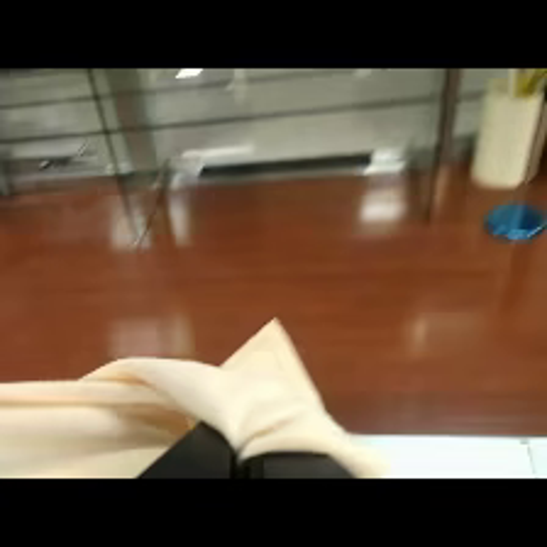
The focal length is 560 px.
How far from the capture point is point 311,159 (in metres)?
1.230
